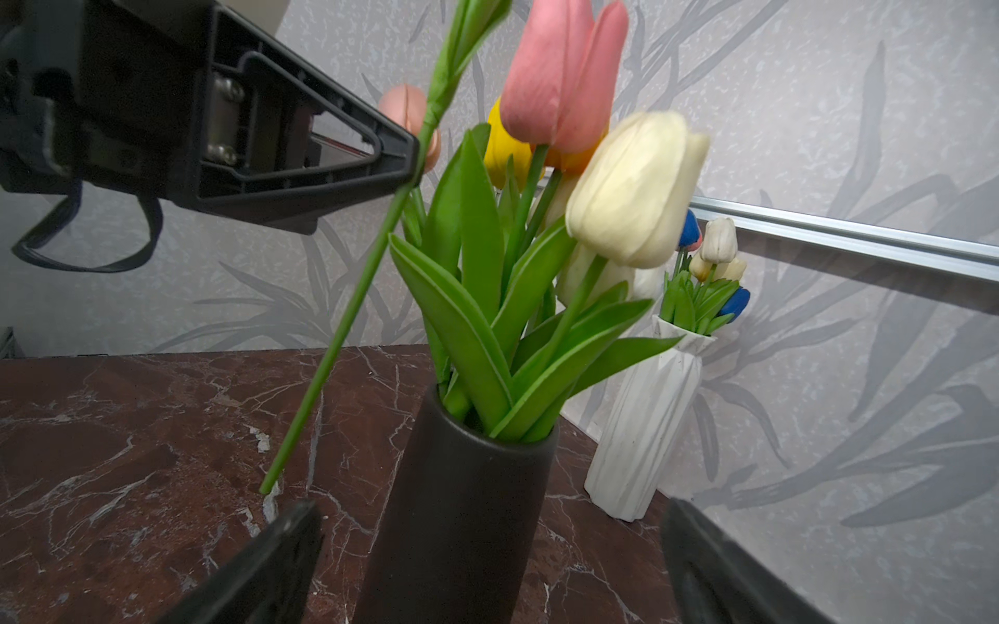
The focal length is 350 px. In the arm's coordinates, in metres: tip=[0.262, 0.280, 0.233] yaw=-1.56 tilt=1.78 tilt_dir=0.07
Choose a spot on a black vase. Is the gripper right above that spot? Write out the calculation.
Black vase: pixel (466, 497)
Where the gripper would land: below the picture
Gap right in the picture ≈ 0.005 m
Gap up in the picture ≈ 0.055 m
Picture right, in the arm's axes = (cos(yaw), sin(yaw)) = (cos(-1.56), sin(-1.56)) = (0.011, -1.000)
Picture up, in the arm's axes = (-sin(yaw), cos(yaw)) = (1.000, 0.011)
Move = gap right × picture right + gap up × picture up = 0.005 × (0.011, -1.000) + 0.055 × (1.000, 0.011) = (0.055, -0.004) m
New position = tip + move = (0.262, 0.280) + (0.055, -0.004) = (0.317, 0.276) m
Distance to move = √(0.055² + (-0.004)²) = 0.055 m
Lined up (within 0.02 m)? 0.055 ≥ 0.02, so no
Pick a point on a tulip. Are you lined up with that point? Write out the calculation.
Tulip: pixel (626, 211)
Where the gripper would land: below the picture
Gap right in the picture ≈ 0.019 m
Gap up in the picture ≈ 0.020 m
Picture right, in the arm's axes = (cos(yaw), sin(yaw)) = (cos(-1.56), sin(-1.56)) = (0.011, -1.000)
Picture up, in the arm's axes = (-sin(yaw), cos(yaw)) = (1.000, 0.011)
Move = gap right × picture right + gap up × picture up = 0.019 × (0.011, -1.000) + 0.020 × (1.000, 0.011) = (0.020, -0.019) m
New position = tip + move = (0.262, 0.280) + (0.020, -0.019) = (0.282, 0.261) m
Distance to move = √(0.020² + (-0.019)²) = 0.028 m
Lined up (within 0.02 m)? 0.028 ≥ 0.02, so no
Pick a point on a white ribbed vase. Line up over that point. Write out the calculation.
White ribbed vase: pixel (661, 384)
Where the gripper would land: below the picture
Gap right in the picture ≈ 0.227 m
Gap up in the picture ≈ 0.295 m
Picture right, in the arm's axes = (cos(yaw), sin(yaw)) = (cos(-1.56), sin(-1.56)) = (0.011, -1.000)
Picture up, in the arm's axes = (-sin(yaw), cos(yaw)) = (1.000, 0.011)
Move = gap right × picture right + gap up × picture up = 0.227 × (0.011, -1.000) + 0.295 × (1.000, 0.011) = (0.297, -0.224) m
New position = tip + move = (0.262, 0.280) + (0.297, -0.224) = (0.559, 0.056) m
Distance to move = √(0.297² + (-0.224)²) = 0.372 m
Lined up already (within 0.02 m)? 0.372 ≥ 0.02, so no
